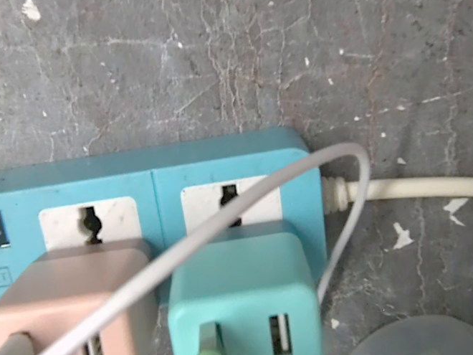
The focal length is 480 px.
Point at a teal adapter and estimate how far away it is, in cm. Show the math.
Position in the image: (246, 283)
Endpoints: (168, 317), (315, 293)
Span in the image = √((315 - 168)² + (317 - 293)²) = 149 px
Real span ≈ 3.8 cm
Distance = focal length × real span / span in the image = 480 × 3.8 / 149 = 12.2 cm
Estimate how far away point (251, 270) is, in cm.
13.3
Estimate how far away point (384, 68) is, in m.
0.181
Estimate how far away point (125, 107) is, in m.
0.184
